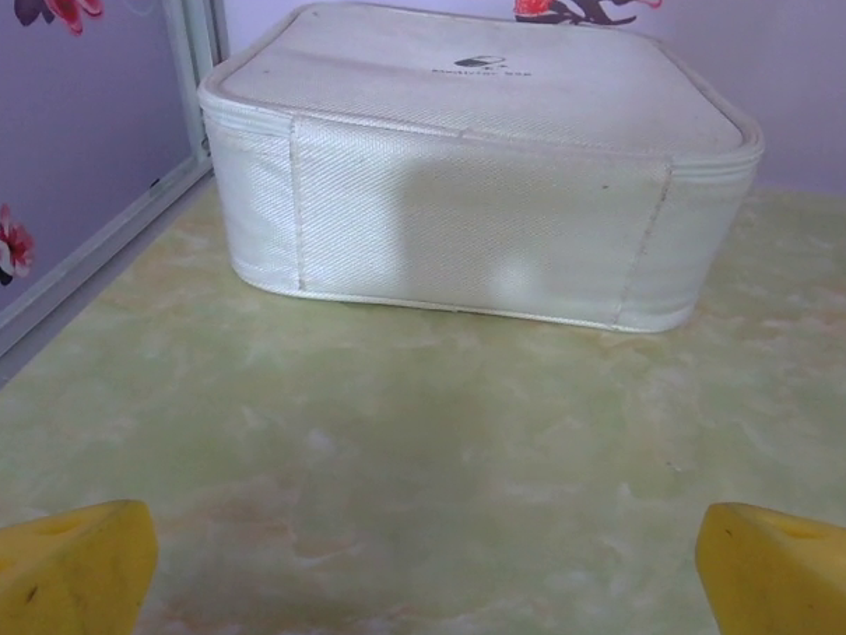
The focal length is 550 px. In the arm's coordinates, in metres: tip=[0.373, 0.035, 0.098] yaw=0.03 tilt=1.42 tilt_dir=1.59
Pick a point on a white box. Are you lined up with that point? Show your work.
White box: at (416, 158)
Spot straight below the gripper: below the picture
Error right in the picture ≈ -0.004 m
Error up in the picture ≈ 0.162 m
Picture right, in the arm's axes = (cos(yaw), sin(yaw)) = (cos(0.03), sin(0.03)) = (1.000, 0.030)
Picture up, in the arm's axes = (-sin(yaw), cos(yaw)) = (-0.030, 1.000)
Move = error right × picture right + error up × picture up = -0.004 × (1.000, 0.030) + 0.162 × (-0.030, 1.000) = (-0.009, 0.162) m
Target = tip + move = (0.373, 0.035) + (-0.009, 0.162) = (0.364, 0.197) m
Length of the move = √((-0.009)² + 0.162²) = 0.162 m
Lined up (within 0.02 m)? 0.162 ≥ 0.02, so no
